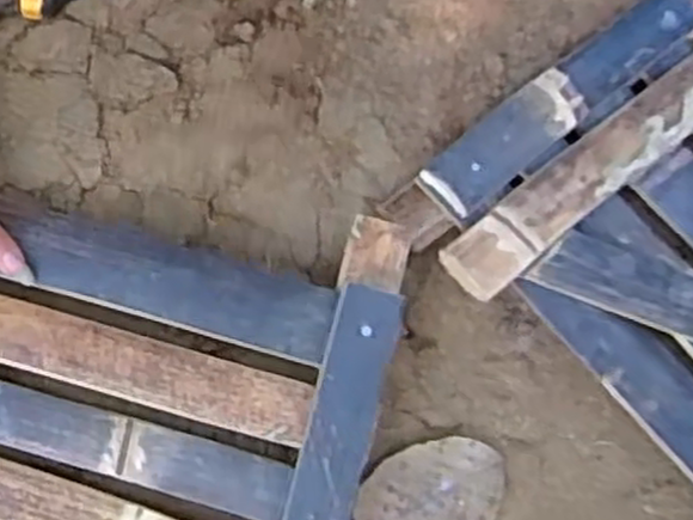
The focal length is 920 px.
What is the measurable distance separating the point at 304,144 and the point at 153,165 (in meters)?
0.085

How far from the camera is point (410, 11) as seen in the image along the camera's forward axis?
1.976 feet

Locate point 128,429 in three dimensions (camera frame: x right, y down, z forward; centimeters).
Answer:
(-10.6, 8.2, 43.3)

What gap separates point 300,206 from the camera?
51.8 centimetres

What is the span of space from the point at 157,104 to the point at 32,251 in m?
0.114

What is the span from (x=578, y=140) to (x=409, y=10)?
0.445ft

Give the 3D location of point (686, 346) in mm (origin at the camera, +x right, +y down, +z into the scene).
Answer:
(172, 47, 529)

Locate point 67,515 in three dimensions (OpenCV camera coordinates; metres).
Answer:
(-0.131, 0.121, 0.411)

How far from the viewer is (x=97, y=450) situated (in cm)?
42.5

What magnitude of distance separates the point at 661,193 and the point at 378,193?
15.6cm

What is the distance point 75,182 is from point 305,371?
159 mm

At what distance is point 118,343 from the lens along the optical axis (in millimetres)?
440

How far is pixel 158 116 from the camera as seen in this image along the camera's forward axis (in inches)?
19.91

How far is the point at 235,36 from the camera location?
53.4cm

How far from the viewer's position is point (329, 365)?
45.3cm

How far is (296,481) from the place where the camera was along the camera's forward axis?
43.2 centimetres

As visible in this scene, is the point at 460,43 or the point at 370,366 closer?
the point at 370,366

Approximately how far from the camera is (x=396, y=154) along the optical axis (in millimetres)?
541

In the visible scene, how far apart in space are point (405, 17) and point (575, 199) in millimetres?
159
